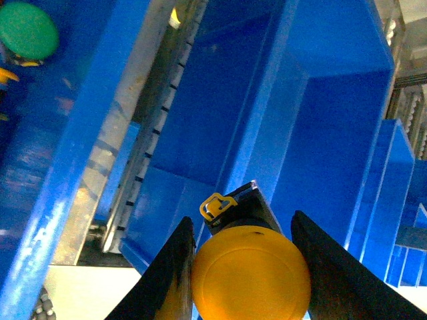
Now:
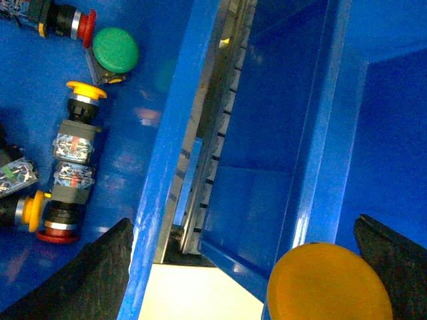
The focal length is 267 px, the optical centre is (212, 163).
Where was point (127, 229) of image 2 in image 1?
on the gripper
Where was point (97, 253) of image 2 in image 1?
on the gripper
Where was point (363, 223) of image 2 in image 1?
on the gripper
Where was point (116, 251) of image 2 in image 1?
on the gripper
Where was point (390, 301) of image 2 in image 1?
on the gripper
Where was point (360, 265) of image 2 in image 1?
on the gripper
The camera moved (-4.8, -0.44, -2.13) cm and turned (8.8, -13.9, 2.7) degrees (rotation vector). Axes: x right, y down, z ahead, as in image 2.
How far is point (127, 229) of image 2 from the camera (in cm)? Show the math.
Same point in image 1: it moves with the camera, so can't triangulate
Estimated depth ~ 9.3 cm
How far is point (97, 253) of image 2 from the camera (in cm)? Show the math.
Same point in image 1: it moves with the camera, so can't triangulate
Estimated depth ~ 7.7 cm
